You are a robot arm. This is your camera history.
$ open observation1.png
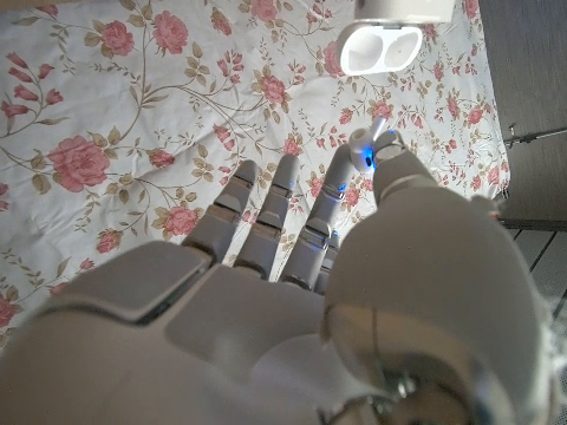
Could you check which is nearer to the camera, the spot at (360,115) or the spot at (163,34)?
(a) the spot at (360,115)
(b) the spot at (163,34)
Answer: (b) the spot at (163,34)
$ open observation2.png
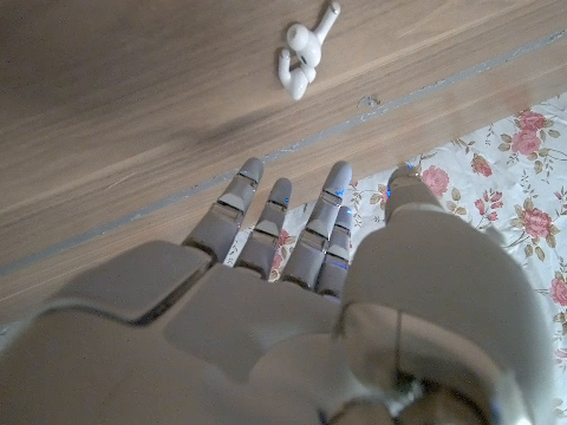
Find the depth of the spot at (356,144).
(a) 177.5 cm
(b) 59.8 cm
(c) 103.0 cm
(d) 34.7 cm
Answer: (d) 34.7 cm
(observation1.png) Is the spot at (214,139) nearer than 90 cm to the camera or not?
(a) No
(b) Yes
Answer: (b) Yes
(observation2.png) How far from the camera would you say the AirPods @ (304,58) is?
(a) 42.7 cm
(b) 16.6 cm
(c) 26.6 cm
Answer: (b) 16.6 cm
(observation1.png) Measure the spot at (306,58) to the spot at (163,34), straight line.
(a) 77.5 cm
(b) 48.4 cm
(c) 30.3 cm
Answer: (c) 30.3 cm
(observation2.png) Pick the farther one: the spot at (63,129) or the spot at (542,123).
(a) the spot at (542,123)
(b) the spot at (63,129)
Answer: (a) the spot at (542,123)
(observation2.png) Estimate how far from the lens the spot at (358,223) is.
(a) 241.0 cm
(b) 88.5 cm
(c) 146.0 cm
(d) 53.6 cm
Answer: (d) 53.6 cm
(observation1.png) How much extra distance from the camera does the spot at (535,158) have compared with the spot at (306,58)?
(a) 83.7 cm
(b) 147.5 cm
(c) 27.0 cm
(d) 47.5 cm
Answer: (a) 83.7 cm
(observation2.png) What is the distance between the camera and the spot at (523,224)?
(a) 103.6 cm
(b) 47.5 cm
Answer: (b) 47.5 cm
